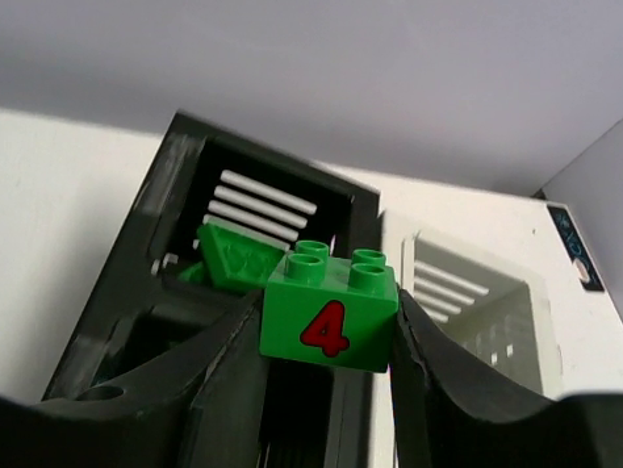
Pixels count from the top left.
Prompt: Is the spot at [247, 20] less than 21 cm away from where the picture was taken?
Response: no

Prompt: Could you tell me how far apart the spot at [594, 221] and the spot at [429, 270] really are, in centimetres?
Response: They're about 37.4 cm apart.

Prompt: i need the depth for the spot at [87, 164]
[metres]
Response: Roughly 0.361 m.

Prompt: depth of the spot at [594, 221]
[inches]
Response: The depth is 21.6 in.

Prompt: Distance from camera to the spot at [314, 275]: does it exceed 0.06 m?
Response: yes

